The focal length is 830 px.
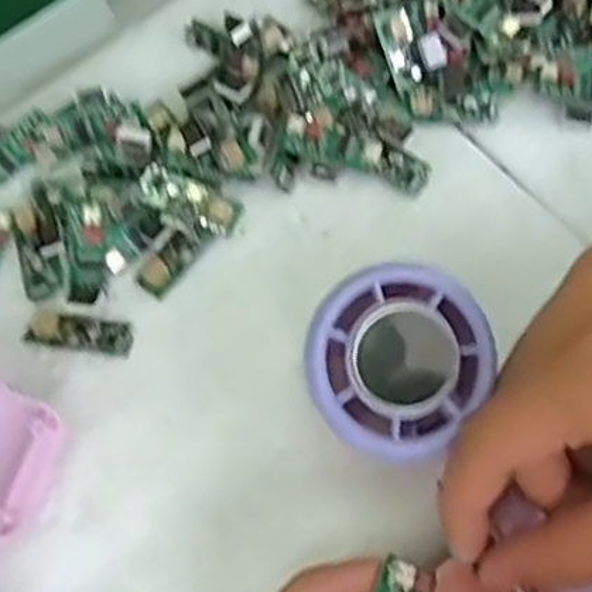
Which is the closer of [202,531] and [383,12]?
[202,531]

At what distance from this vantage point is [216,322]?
0.311 m

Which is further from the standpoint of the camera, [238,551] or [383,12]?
[383,12]

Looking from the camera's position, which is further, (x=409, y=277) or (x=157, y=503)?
(x=157, y=503)

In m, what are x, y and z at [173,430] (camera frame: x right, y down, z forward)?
(-0.042, 0.045, 0.303)

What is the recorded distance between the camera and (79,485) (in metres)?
0.302

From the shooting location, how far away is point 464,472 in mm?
238

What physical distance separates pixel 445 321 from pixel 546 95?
5.07 inches

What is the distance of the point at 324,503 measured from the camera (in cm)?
28.9

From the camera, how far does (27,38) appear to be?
1.266 ft

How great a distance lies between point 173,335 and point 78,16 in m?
0.175

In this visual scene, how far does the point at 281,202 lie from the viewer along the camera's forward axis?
12.93 inches

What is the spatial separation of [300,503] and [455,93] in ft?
0.542

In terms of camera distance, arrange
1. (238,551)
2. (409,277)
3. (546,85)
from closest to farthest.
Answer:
1. (409,277)
2. (238,551)
3. (546,85)

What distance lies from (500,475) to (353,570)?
0.171ft

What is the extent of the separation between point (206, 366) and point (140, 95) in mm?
122

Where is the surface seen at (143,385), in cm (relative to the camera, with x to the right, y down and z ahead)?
(-5.4, 3.0, 30.9)

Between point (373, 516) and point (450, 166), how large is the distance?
0.134 m

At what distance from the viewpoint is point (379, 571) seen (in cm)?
24.9

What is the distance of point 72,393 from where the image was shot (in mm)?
313

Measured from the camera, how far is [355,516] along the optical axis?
28.6 centimetres

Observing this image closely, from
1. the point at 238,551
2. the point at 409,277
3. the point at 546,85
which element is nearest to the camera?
the point at 409,277

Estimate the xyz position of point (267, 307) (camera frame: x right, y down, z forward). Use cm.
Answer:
(-1.0, 0.3, 31.4)
